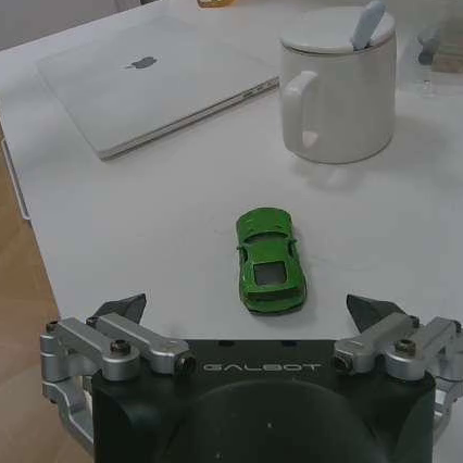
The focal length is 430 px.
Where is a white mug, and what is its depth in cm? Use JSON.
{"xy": [336, 87], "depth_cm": 28.8}
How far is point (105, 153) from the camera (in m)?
0.379
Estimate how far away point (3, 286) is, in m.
1.290
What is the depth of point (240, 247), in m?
0.255
